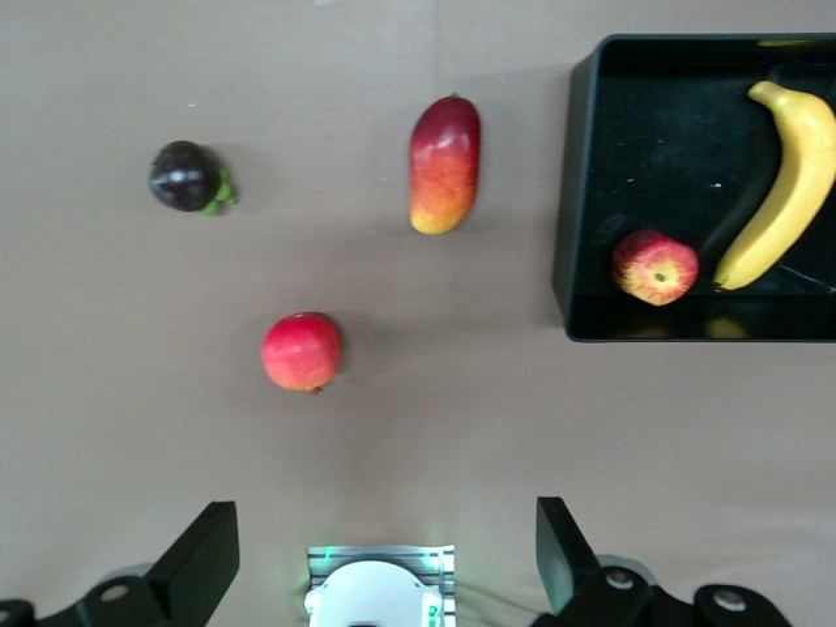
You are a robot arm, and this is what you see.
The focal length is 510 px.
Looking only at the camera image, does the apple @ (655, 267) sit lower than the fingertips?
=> no
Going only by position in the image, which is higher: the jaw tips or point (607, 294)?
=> point (607, 294)
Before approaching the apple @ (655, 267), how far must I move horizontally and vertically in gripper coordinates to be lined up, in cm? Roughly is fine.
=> right 22; up 8
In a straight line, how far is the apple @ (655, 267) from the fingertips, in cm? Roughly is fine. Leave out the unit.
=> 38
